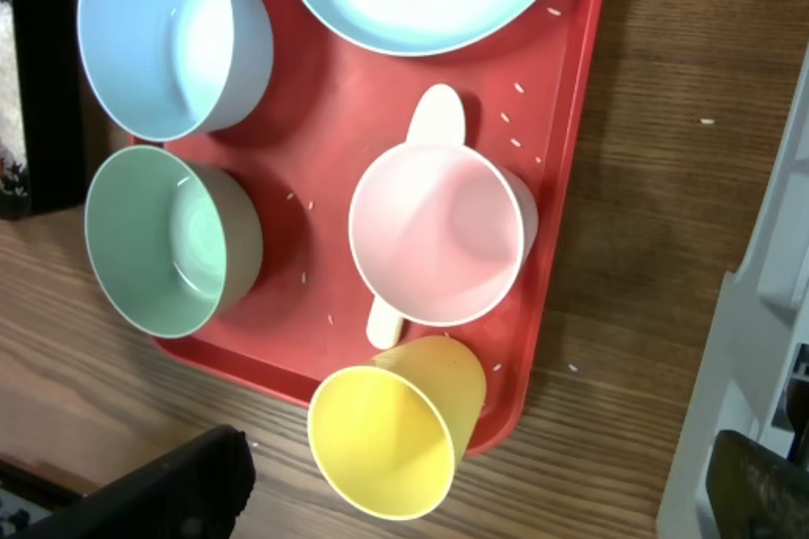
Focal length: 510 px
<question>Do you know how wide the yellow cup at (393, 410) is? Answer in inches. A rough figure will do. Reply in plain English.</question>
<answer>The width across the yellow cup at (393, 410) works out to 3 in.</answer>
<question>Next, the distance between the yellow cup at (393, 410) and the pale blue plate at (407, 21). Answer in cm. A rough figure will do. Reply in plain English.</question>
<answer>The pale blue plate at (407, 21) lies at a distance from the yellow cup at (393, 410) of about 22 cm.</answer>
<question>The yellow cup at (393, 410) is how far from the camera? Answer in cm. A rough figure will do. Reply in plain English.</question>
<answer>The range from the camera to the yellow cup at (393, 410) is 29 cm.</answer>
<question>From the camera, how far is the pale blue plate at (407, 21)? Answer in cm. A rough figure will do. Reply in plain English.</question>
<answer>Measured from the camera, the pale blue plate at (407, 21) is 28 cm away.</answer>
